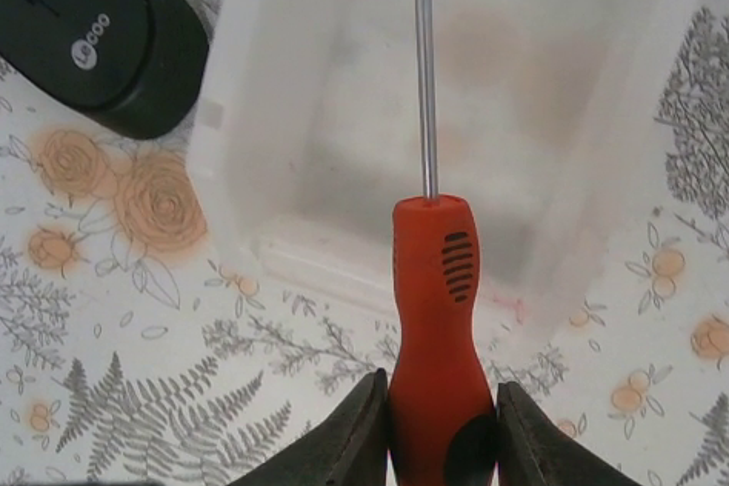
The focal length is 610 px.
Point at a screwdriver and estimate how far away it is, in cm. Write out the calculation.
Position in the image: (443, 445)
Endpoints: (394, 248), (478, 246)
Size in pixels = √((478 - 394)² + (248 - 246)²) = 84 px
Real size ≈ 1.7 cm
Depth = focal length · real size / size in pixels = 610 · 1.7 / 84 = 12.3 cm
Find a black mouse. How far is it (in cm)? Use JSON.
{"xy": [82, 19], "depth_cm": 20.9}
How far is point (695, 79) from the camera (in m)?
0.23
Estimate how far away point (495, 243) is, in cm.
24.7
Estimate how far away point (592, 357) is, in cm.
25.9
